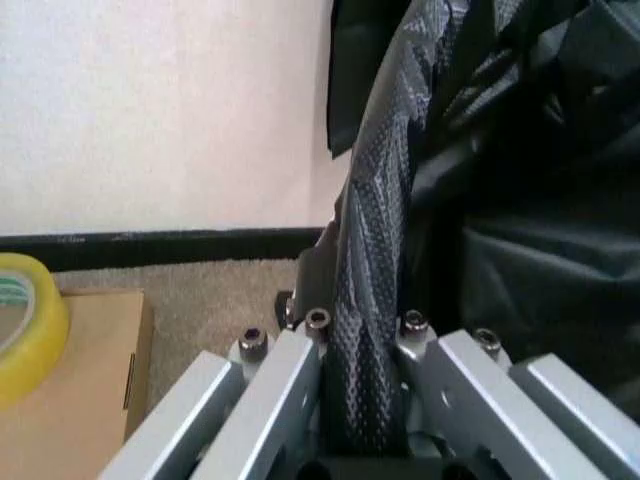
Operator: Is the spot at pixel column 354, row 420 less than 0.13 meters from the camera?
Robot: yes
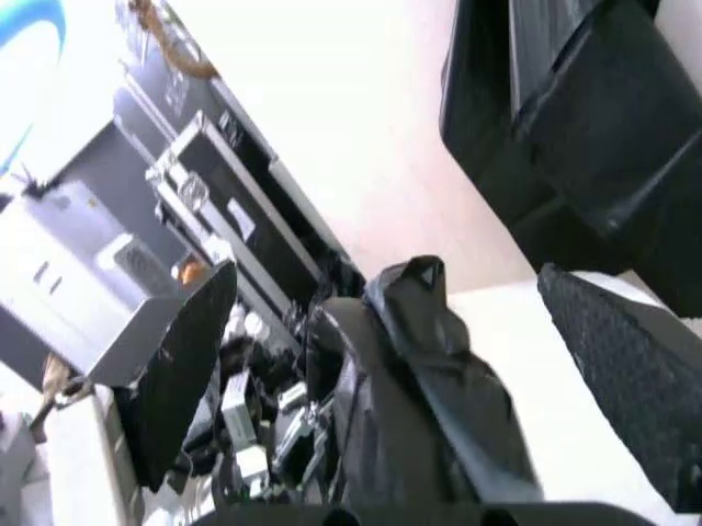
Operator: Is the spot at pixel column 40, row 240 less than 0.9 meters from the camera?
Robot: no
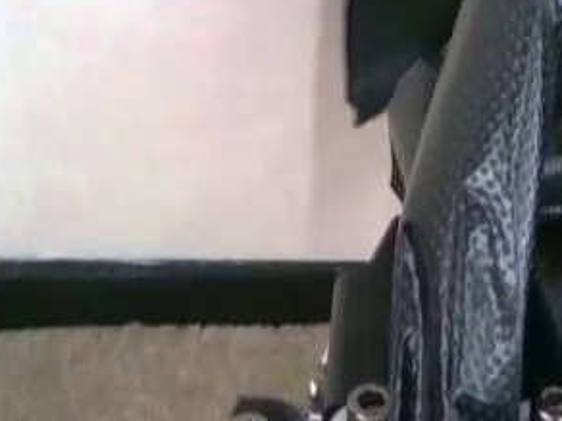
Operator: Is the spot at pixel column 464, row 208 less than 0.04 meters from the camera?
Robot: no
